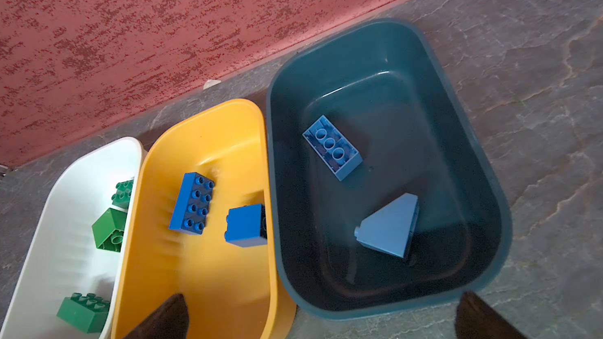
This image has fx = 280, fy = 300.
**Of the two upright gridlines in a rule-of-thirds overlay, which one, left or right, is closer to the teal container located at column 418, row 108?**
right

**Would the horizontal pixel coordinate of the centre be larger than that of the white container located at column 58, row 256?**
yes

